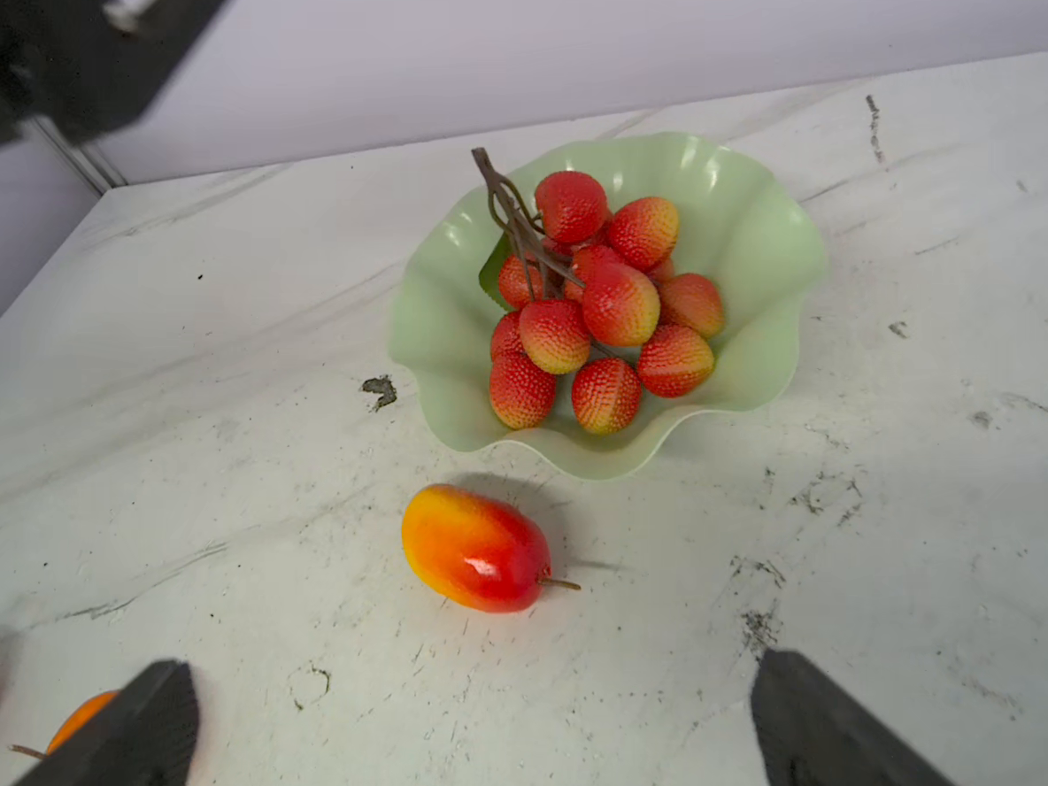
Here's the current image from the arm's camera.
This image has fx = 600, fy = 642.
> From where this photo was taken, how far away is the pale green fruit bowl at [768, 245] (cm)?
It's about 30.8 centimeters away.
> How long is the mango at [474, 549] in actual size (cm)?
Best guess, 7.7 centimeters.
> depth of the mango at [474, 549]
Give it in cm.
It's about 26.8 centimeters away.
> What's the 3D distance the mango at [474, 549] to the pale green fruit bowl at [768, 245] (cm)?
Approximately 20.7 centimeters.
